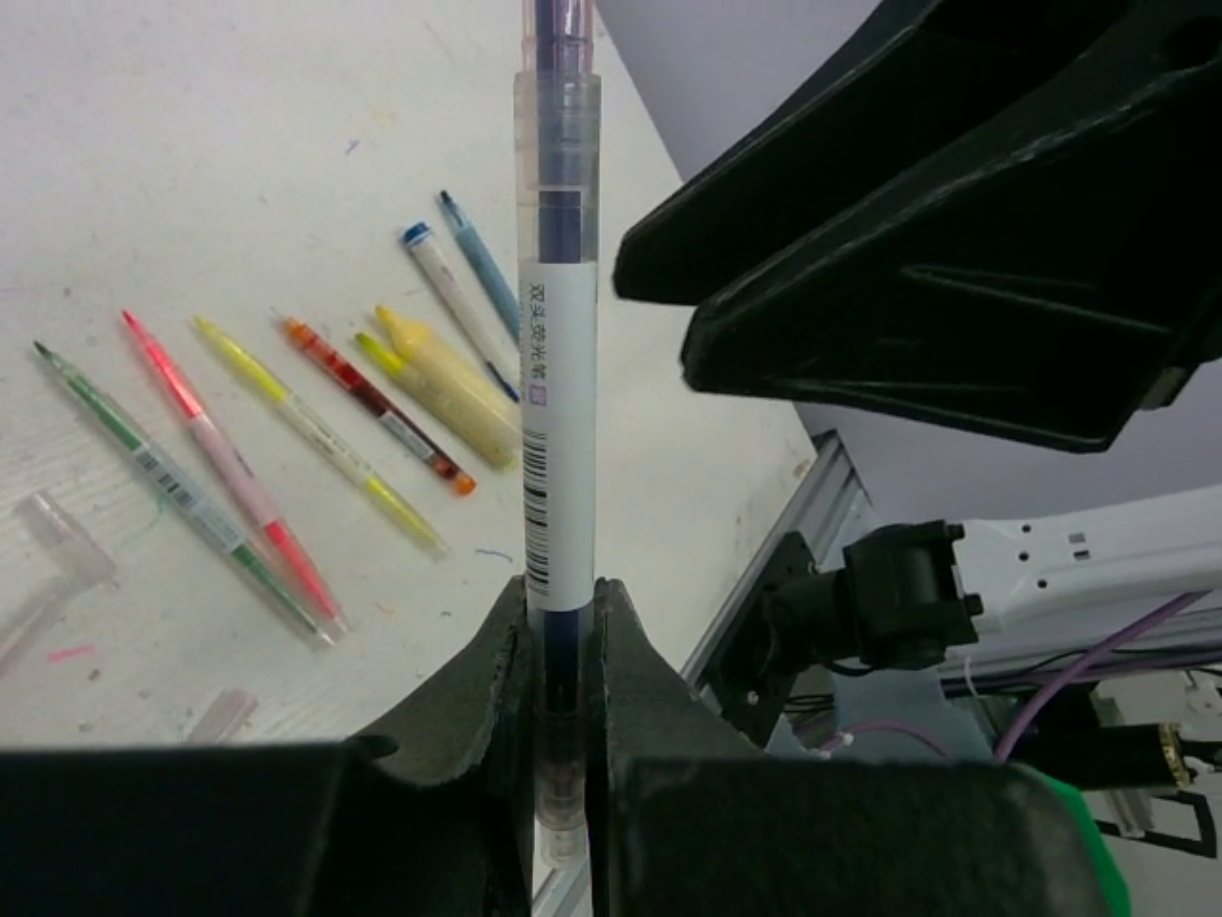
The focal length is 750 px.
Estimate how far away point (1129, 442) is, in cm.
67.7
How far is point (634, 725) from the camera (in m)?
0.08
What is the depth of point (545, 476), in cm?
9.8
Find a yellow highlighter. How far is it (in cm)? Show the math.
Pixel: (243, 363)
Edge pixels: (195, 320), (446, 550)
Span in pixels = √((446 - 195)² + (550 - 320)²) = 340 px
True span ≈ 14.3 cm
Distance from the camera = focal length × true span / span in pixels = 750 × 14.3 / 340 = 31.5 cm
